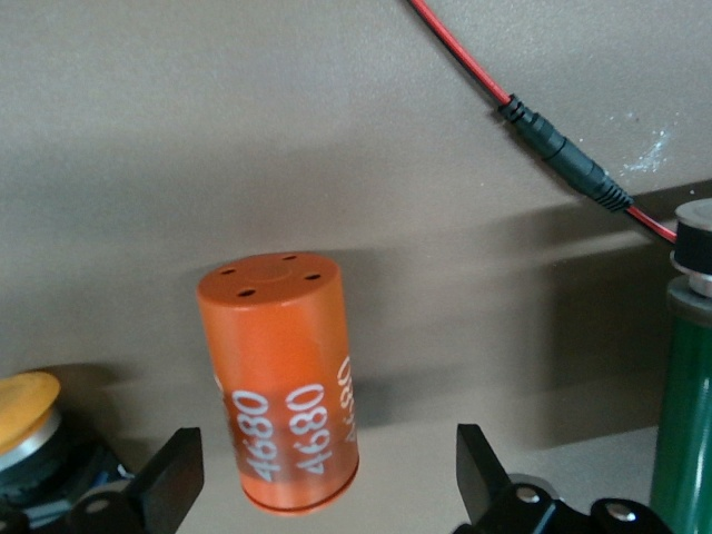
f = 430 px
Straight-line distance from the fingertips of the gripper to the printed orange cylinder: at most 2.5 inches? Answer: yep
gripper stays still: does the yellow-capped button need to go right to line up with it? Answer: yep
